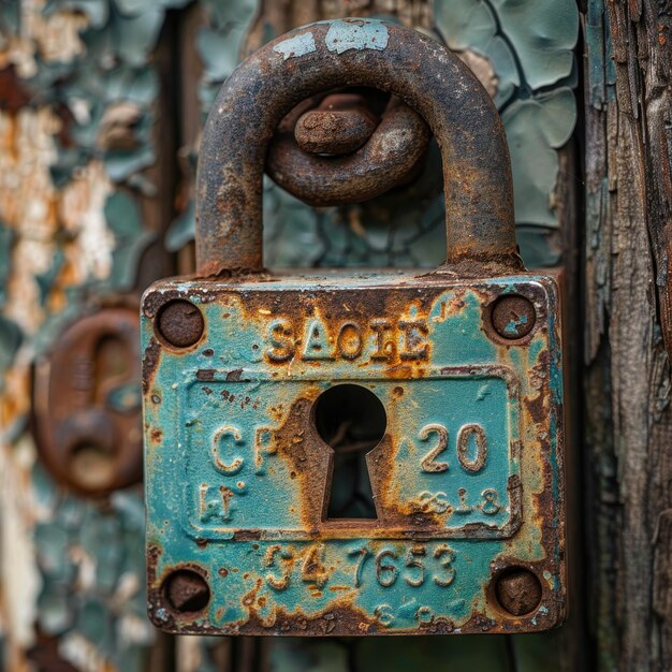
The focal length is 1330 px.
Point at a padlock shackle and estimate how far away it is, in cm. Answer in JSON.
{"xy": [354, 68], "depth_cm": 22.2}
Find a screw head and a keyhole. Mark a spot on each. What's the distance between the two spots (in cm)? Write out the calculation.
Screw head: pixel (519, 592), depth ≈ 22.0 cm
Keyhole: pixel (350, 446), depth ≈ 24.5 cm
Offset in the image plane ≈ 3.6 cm
Depth offset = 24.5 - 22.0 = 2.5 cm
Straight-line distance = sqrt(offset in the image plane^2 + depth offset^2) = sqrt(3.6^2 + 2.5^2) = 4.4 cm
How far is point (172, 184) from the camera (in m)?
0.269
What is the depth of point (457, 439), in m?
0.220
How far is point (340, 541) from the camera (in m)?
0.223
